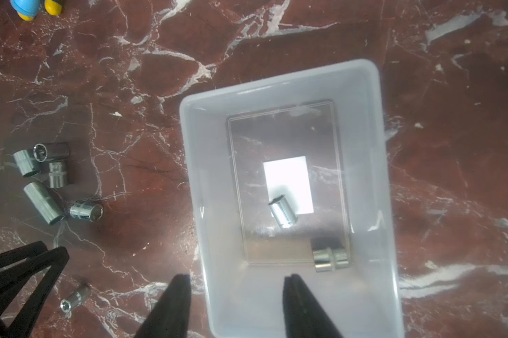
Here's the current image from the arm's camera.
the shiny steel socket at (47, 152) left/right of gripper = left
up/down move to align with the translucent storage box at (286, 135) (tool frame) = up by 12 mm
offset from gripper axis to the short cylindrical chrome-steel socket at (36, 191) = left by 219 mm, then down by 62 mm
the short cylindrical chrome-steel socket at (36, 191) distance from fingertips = 271 mm
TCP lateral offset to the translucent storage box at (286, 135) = right by 42 mm
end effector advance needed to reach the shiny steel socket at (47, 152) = 146 mm
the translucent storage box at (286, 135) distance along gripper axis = 122 mm
